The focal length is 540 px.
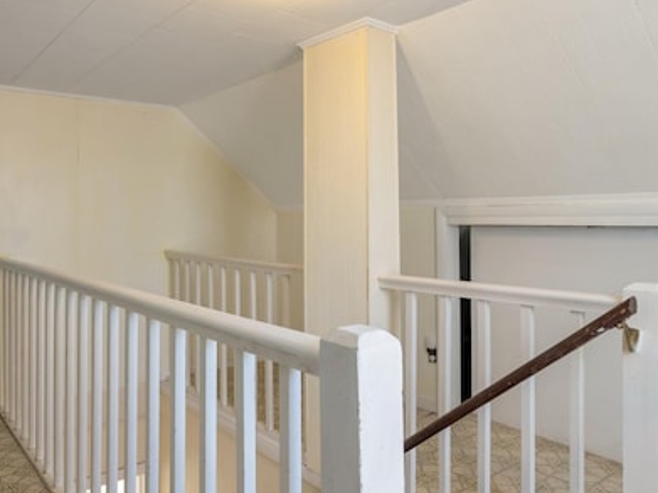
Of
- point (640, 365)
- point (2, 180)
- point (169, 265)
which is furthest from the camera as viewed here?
point (169, 265)

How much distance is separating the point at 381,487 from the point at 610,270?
8.61ft

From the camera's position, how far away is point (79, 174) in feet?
11.4

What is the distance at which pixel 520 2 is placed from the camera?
2234 mm

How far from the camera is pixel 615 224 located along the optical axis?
9.54 feet

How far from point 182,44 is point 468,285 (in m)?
1.80

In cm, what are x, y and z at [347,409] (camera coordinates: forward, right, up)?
(82, 2, -24)

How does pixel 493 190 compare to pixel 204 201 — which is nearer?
pixel 493 190

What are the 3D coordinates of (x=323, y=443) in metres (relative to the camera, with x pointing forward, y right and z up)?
(0.89, -0.01, -0.31)

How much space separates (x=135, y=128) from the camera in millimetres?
3779

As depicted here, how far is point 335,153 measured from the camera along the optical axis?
2597mm

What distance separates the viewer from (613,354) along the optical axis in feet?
10.1

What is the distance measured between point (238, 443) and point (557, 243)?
8.52 ft

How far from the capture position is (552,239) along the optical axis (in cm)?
323

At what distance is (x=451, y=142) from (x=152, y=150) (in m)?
2.16

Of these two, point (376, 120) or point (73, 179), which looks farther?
point (73, 179)

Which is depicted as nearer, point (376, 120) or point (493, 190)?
point (376, 120)

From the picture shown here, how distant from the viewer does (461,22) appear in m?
2.41

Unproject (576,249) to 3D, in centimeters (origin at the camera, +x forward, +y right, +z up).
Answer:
(316, 132, -1)

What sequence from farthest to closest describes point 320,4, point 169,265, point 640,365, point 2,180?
point 169,265
point 2,180
point 320,4
point 640,365

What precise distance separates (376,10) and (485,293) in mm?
1271

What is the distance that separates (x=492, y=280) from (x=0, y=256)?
305cm

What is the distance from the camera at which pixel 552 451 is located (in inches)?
124
